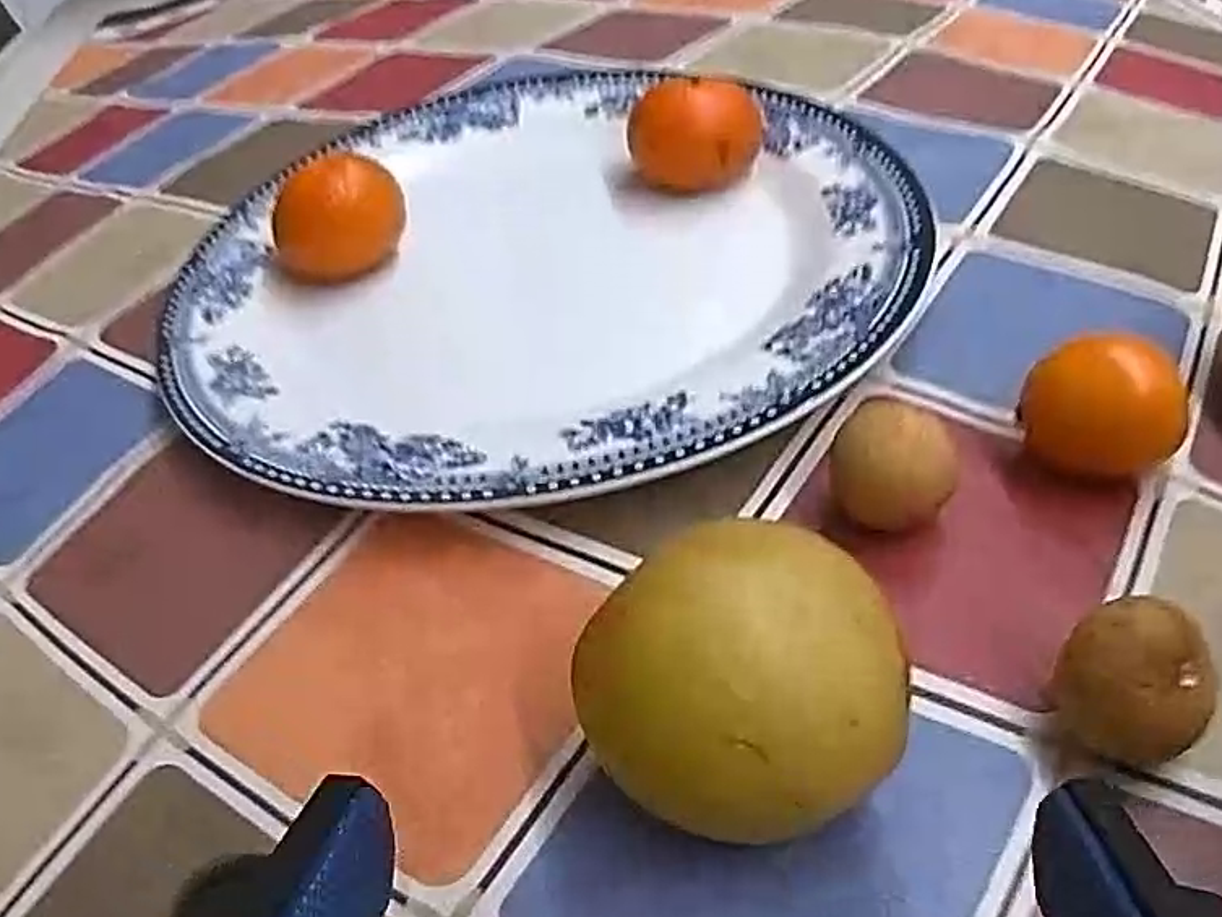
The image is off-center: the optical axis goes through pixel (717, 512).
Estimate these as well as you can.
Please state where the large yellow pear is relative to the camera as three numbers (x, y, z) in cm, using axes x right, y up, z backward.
(0.4, -2.0, -13.1)
